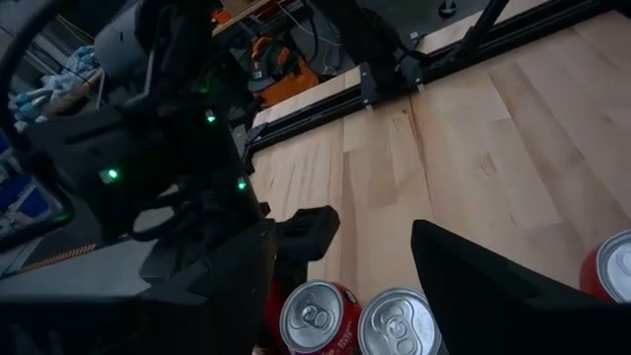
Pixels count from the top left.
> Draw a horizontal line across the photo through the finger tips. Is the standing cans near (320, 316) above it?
no
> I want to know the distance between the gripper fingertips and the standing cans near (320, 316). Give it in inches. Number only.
5.8
